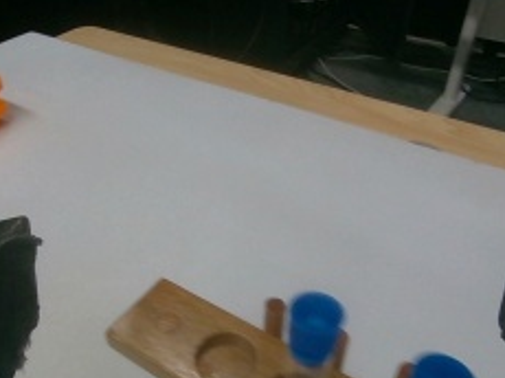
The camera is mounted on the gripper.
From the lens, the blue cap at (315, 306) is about 14.1 cm away.
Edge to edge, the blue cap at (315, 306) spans 1.4 cm.
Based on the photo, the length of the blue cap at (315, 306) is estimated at 2.2 cm.
